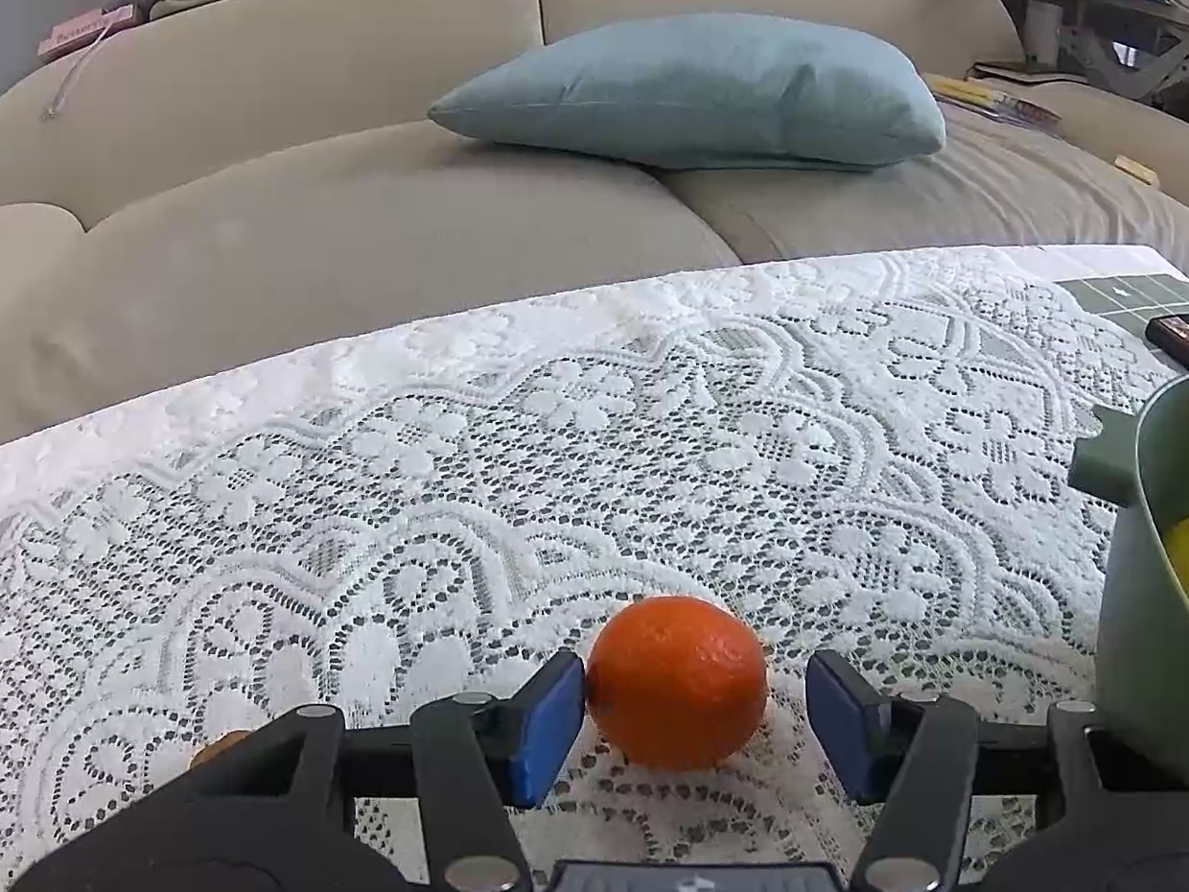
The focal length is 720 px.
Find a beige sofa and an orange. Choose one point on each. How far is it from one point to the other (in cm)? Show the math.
Beige sofa: at (404, 174), depth: about 54.1 cm
Orange: at (679, 682), depth: about 15.3 cm
Gap in the image plane: about 40.7 cm
Depth gap = 54.1 - 15.3 = 38.8 cm
Total distance = sqrt(gap in the image plane^2 + depth gap^2) = sqrt(40.7^2 + 38.8^2) = 56.2 cm
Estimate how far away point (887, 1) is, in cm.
103.2
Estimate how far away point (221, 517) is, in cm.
23.9
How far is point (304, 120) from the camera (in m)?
0.800
